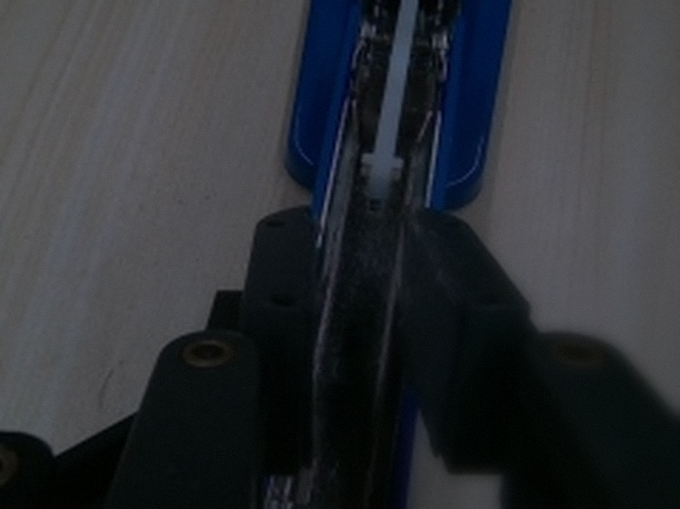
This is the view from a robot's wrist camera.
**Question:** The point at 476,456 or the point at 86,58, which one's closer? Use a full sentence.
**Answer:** Out of the point at 86,58 and the point at 476,456, closest to the camera is the point at 476,456.

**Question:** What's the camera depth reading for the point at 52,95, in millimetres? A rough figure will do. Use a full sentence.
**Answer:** Measured from the camera, the point at 52,95 is 168 millimetres away.

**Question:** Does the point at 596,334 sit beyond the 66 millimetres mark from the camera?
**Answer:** yes

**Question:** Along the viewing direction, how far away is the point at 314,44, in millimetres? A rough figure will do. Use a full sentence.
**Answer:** The camera sees the point at 314,44 at a depth of 163 millimetres.

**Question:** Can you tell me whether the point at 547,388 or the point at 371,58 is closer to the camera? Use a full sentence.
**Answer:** In this photo, of the point at 547,388 and the point at 371,58, the one closer to the camera is the point at 547,388.

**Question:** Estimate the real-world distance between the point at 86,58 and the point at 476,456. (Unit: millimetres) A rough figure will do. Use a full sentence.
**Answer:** The straight-line distance between the point at 86,58 and the point at 476,456 is 152 millimetres.

